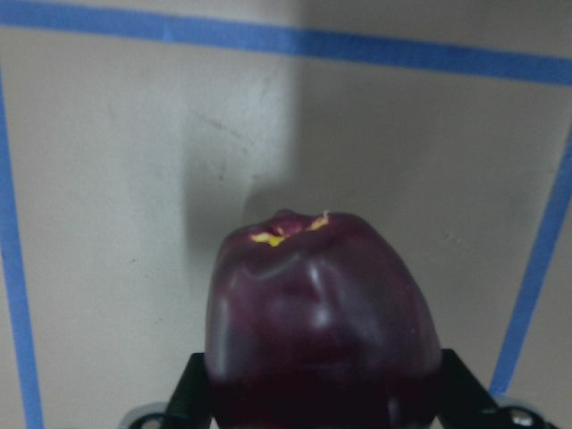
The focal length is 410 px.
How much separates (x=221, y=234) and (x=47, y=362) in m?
0.115

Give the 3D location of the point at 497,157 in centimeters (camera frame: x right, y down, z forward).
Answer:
(8.7, -2.4, 17.3)

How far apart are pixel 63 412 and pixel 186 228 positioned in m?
0.128

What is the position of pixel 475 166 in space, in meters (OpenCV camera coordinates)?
(0.079, -0.021, 0.175)

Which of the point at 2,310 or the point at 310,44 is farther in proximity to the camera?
the point at 2,310

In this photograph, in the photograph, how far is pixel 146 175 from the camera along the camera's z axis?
0.579ft

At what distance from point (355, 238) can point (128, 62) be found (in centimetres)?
11.3

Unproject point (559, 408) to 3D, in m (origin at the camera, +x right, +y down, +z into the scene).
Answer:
(0.143, 0.102, 0.218)

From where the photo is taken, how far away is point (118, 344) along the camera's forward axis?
205 mm

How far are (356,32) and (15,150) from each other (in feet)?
0.482

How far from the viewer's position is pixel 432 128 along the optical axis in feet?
0.556

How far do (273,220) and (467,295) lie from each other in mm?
99

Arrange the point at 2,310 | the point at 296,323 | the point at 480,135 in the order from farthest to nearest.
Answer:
the point at 2,310 → the point at 480,135 → the point at 296,323

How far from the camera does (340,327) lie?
0.468 feet

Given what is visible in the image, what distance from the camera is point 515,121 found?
0.168 metres

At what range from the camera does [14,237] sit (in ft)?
0.608

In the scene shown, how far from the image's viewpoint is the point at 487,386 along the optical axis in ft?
0.697

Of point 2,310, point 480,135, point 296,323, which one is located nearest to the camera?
point 296,323

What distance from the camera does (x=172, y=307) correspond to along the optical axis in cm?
19.8

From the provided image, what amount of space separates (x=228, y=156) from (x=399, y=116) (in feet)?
0.237

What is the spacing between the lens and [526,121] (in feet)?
0.552

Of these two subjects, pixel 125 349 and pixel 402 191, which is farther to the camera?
pixel 125 349

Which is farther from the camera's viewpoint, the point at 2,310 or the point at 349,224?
the point at 2,310
